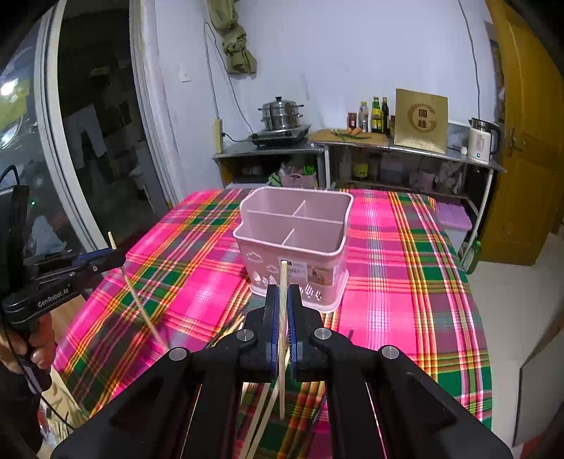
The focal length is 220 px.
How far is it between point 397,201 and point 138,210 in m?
2.972

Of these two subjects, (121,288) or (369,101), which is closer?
(121,288)

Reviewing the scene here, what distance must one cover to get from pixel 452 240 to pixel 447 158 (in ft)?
1.802

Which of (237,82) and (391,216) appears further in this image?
(237,82)

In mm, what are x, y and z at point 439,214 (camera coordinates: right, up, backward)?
(983, 139, -1077)

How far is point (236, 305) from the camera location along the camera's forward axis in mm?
325

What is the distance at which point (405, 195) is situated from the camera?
54.5cm

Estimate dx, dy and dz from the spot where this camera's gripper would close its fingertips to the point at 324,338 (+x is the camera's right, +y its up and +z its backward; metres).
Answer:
(0.015, -0.002, 0.054)

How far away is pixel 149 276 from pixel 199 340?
8.63 inches

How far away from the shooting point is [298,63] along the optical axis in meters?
1.189

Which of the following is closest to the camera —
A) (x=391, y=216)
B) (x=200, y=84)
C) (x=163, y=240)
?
(x=391, y=216)

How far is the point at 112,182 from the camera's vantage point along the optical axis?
2311 millimetres

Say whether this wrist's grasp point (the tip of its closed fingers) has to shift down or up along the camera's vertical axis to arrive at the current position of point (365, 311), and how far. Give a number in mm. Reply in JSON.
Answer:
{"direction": "down", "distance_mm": 69}

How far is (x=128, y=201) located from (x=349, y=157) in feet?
9.835

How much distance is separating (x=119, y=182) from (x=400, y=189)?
3354mm

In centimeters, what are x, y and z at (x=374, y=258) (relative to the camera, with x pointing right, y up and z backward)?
(16.9, -3.8, -36.7)

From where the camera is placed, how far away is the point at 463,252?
1095 mm

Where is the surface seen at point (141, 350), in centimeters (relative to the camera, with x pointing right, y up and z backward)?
(-22.1, -18.1, -25.9)

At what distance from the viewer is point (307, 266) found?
0.257 meters

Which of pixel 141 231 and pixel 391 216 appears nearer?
pixel 391 216

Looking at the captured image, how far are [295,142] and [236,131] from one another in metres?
0.557

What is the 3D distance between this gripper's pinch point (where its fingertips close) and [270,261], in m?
0.155

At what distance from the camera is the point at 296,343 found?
2.99 inches

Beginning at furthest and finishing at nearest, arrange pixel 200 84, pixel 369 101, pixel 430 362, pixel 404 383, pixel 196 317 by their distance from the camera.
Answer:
pixel 369 101
pixel 200 84
pixel 196 317
pixel 430 362
pixel 404 383

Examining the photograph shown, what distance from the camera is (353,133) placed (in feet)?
3.635

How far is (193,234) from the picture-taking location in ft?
1.687

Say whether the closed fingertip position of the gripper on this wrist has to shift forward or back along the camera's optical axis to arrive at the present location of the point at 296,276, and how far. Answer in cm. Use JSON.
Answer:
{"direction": "forward", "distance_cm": 14.9}
